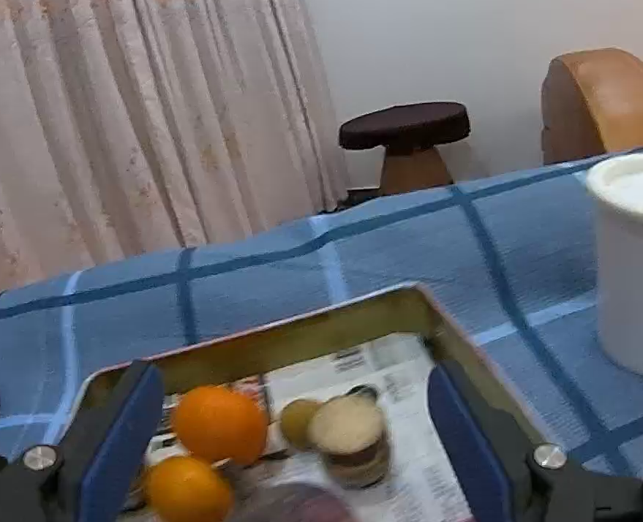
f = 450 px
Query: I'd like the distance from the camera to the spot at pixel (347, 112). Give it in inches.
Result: 97.8 inches
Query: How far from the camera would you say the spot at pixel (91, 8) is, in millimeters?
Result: 1061 millimeters
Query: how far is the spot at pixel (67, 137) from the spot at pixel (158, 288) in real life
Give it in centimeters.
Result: 108.3 centimeters
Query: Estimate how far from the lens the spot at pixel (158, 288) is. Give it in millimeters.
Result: 310 millimeters
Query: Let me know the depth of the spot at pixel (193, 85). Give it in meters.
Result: 1.560 meters
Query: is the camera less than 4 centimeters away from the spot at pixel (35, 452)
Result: no
